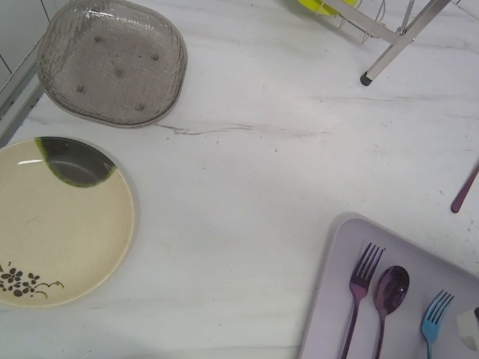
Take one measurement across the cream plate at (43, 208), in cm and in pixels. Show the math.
True size ~ 14.9 cm
Opposite edges: (41, 137), (41, 307)
Size in the image = 307 - 137 = 170 px
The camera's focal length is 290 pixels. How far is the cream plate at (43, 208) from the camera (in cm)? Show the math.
Distance = focal length * true size / size in the image = 290 * 14.9 / 170 = 25.4 cm
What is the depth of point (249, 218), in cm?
33.0
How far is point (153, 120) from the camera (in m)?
0.30
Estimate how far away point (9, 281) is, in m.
0.26
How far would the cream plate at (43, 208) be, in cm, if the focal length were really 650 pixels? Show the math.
Distance = focal length * true size / size in the image = 650 * 14.9 / 170 = 57.0 cm
